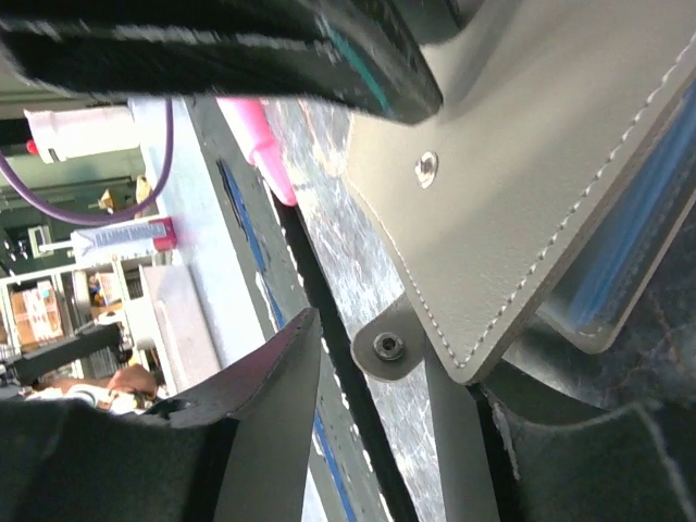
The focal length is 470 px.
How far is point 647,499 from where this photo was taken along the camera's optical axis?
0.03 m

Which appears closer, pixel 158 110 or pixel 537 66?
pixel 537 66

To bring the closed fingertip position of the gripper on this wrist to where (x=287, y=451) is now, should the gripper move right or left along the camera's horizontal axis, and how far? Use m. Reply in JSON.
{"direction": "left", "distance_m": 0.020}

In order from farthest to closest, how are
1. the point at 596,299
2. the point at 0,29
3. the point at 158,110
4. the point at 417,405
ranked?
the point at 158,110
the point at 417,405
the point at 596,299
the point at 0,29

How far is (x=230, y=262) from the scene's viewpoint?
0.42 meters

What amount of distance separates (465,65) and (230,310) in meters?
0.41

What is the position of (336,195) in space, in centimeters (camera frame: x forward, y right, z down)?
(21.6, -0.5, -3.0)

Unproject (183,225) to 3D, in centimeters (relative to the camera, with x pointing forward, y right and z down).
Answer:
(63.2, -21.6, -4.7)

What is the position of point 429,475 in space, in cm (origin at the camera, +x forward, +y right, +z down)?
(19.7, 3.5, 9.2)

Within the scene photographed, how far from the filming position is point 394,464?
232 mm

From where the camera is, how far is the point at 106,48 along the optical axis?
0.08 m

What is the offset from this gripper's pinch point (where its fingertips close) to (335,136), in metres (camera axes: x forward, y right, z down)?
(0.055, -0.013, -0.072)

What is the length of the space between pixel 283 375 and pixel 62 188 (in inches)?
211.25

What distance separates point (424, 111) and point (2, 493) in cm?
9.5

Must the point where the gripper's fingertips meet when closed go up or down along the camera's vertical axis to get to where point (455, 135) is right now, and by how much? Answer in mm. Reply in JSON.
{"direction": "up", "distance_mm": 46}

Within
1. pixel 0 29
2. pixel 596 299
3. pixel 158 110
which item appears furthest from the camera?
pixel 158 110

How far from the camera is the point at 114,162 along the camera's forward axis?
456.2 cm

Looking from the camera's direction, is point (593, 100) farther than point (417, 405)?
No

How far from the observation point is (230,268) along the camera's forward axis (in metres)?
0.43

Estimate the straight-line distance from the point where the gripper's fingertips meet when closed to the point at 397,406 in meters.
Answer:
0.08

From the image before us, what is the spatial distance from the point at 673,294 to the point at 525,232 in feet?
0.12

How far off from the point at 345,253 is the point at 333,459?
0.501 feet

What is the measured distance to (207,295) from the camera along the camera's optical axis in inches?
22.90

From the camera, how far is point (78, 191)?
4.68m

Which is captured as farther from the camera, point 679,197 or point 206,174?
point 206,174

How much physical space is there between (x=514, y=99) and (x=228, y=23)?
5.3 cm

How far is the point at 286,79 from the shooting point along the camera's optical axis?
0.10 m
